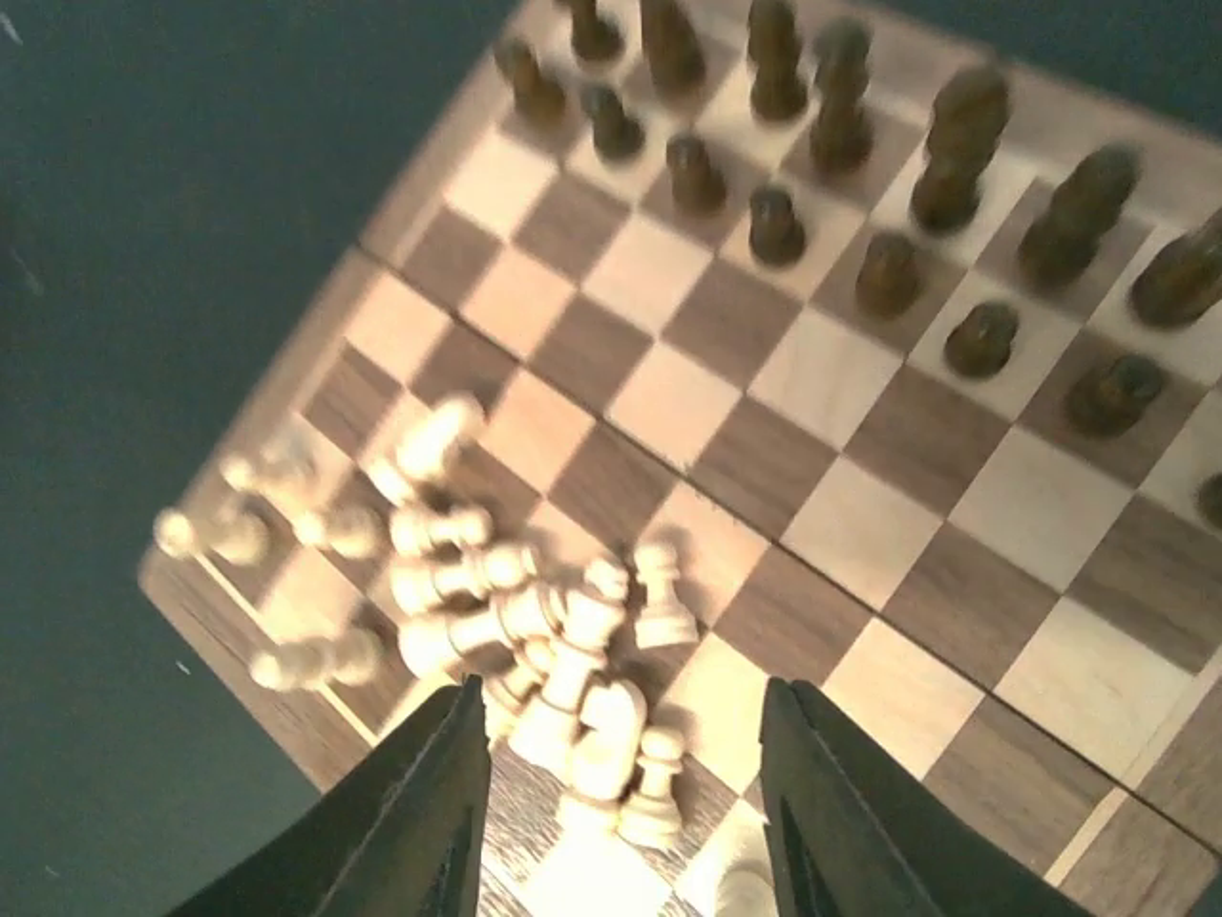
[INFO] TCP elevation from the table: 13.1 centimetres
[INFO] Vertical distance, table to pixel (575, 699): 3.5 centimetres
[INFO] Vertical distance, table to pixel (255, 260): 0.0 centimetres
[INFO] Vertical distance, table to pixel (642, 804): 3.6 centimetres
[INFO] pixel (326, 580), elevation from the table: 2.4 centimetres
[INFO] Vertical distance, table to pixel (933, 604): 2.4 centimetres
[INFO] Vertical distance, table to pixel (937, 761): 2.4 centimetres
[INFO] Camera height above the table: 22.7 centimetres
